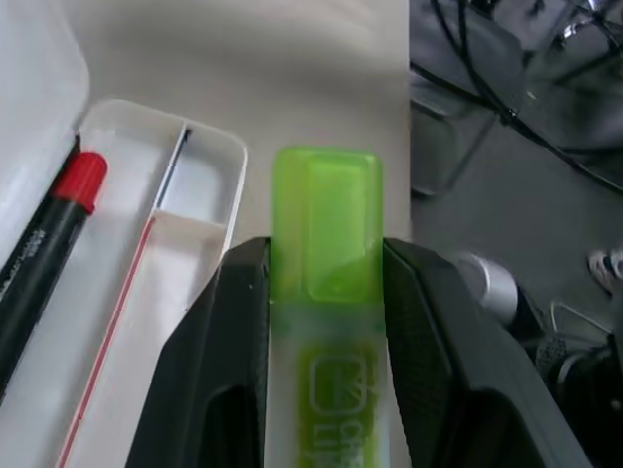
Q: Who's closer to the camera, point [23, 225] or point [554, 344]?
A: point [23, 225]
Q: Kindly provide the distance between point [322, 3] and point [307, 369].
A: about 0.350 metres
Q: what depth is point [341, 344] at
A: about 0.087 metres
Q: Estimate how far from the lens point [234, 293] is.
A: about 0.072 metres
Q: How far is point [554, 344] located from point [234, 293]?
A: about 0.338 metres
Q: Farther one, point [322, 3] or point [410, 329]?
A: point [322, 3]
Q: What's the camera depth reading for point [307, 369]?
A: about 0.087 metres
